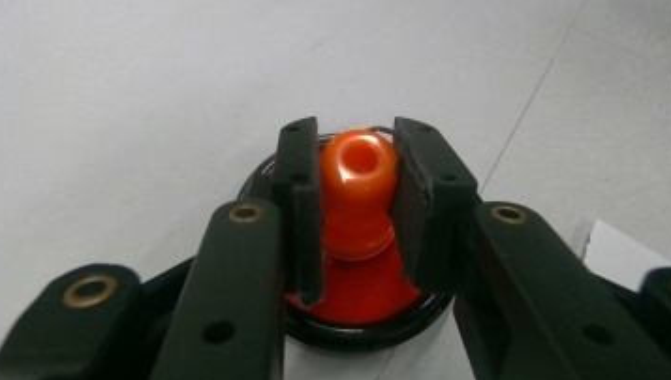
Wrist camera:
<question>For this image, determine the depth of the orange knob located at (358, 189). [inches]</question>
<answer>approx. 3.8 inches</answer>
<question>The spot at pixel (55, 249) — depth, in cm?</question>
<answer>approx. 12.1 centimeters</answer>
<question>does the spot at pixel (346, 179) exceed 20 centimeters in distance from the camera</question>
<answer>no</answer>
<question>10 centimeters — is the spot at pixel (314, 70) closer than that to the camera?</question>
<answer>no</answer>
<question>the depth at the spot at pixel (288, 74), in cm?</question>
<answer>approx. 16.4 centimeters</answer>
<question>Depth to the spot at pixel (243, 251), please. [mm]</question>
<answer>approx. 63 millimeters</answer>
